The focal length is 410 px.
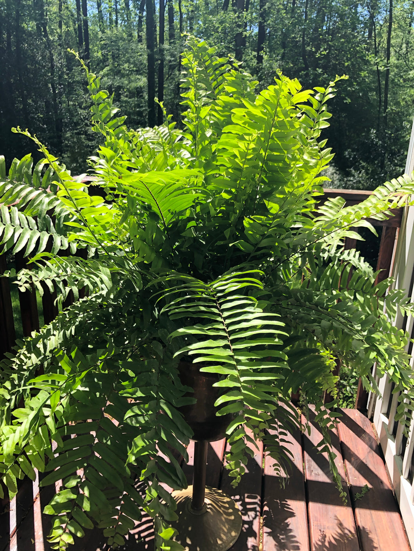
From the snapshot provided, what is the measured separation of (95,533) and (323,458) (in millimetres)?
814

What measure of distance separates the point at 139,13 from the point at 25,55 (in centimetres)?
161

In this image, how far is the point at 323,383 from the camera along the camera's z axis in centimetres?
73

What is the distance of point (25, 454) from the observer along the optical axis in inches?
24.8

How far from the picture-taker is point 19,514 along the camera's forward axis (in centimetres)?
125

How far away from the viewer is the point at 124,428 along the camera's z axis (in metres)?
0.58

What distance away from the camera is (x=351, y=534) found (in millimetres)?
1214

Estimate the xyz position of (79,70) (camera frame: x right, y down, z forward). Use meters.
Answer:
(-1.71, -2.75, 5.53)

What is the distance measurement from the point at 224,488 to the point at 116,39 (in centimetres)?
559

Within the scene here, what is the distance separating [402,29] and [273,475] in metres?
5.28

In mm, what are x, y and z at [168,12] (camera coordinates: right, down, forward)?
(-472, -3264, 5113)

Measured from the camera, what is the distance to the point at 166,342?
605mm

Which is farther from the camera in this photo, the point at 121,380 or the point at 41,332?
the point at 41,332

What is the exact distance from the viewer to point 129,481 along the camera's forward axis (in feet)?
1.80

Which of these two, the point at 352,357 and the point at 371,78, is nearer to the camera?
the point at 352,357

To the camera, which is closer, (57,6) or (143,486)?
(143,486)

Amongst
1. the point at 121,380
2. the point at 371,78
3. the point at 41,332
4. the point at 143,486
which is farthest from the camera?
the point at 371,78

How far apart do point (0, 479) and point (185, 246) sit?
47cm

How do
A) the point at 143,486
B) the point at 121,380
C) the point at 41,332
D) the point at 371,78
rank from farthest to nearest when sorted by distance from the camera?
the point at 371,78 → the point at 143,486 → the point at 41,332 → the point at 121,380

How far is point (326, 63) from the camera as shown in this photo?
203 inches

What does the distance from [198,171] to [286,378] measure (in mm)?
371

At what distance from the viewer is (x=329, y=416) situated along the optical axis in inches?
29.8

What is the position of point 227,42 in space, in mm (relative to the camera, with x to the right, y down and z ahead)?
(244, -2829, 5004)
